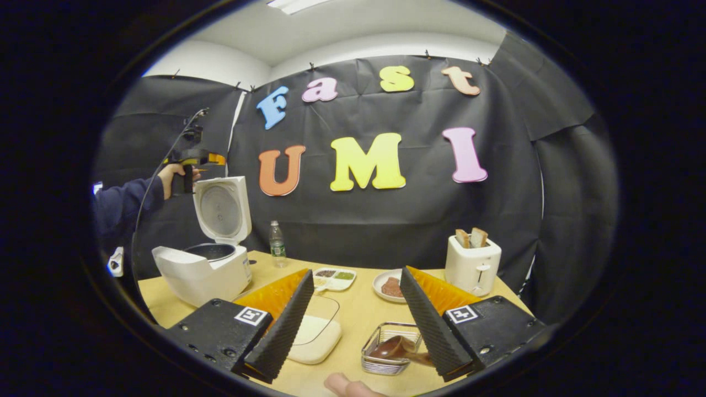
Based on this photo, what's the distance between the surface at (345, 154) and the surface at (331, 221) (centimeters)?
39.5 cm.
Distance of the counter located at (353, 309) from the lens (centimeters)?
39.6 cm.
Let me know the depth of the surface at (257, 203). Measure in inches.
40.3 in.
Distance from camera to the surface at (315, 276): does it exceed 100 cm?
No.
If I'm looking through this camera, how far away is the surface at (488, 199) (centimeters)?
66.3 cm.
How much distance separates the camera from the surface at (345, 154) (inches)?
34.7 in.
